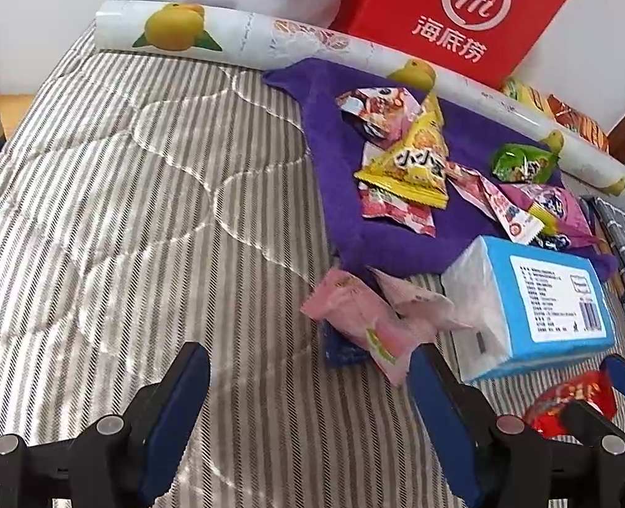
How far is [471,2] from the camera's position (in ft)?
1.083

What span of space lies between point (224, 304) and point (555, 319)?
0.225m

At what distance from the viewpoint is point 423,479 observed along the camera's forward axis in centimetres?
19.8

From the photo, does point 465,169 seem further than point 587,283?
Yes

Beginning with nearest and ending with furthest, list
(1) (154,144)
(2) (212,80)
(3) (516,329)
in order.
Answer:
(3) (516,329), (1) (154,144), (2) (212,80)

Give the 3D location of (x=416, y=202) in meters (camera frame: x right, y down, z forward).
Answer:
(0.081, -0.040, 0.288)

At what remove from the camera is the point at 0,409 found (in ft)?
0.450

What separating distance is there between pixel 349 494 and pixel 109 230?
21.3cm

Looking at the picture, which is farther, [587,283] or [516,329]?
[587,283]

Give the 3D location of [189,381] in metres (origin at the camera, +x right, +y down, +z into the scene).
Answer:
(-0.034, 0.035, 0.097)

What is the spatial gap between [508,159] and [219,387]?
14.96 inches

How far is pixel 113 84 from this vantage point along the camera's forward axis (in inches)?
11.12

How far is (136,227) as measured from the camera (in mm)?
225

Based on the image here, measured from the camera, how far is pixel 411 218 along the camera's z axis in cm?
28.6

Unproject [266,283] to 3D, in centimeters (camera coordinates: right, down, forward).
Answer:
(-2.9, 1.9, 23.8)

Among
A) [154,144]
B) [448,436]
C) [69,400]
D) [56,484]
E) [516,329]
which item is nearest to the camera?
[56,484]

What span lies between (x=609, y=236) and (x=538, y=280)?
32.7cm

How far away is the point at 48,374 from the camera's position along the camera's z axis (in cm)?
15.9

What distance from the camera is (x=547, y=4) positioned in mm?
316

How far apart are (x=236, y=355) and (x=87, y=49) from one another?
13.17 inches

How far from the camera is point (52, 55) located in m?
0.422

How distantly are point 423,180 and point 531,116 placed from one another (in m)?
0.295
